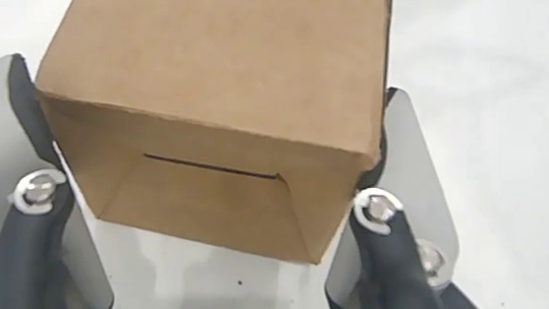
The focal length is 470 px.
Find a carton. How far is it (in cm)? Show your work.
Pixel: (225, 39)
Endpoints: (50, 43), (385, 83)
Span in the image = √((385 - 50)² + (83 - 43)²) = 337 px
Real span ≈ 8.1 cm
Depth = focal length · real span / span in the image = 470 · 8.1 / 337 = 11.3 cm
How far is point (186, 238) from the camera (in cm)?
16.7
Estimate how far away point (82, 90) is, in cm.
10.8
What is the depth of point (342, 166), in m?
0.102
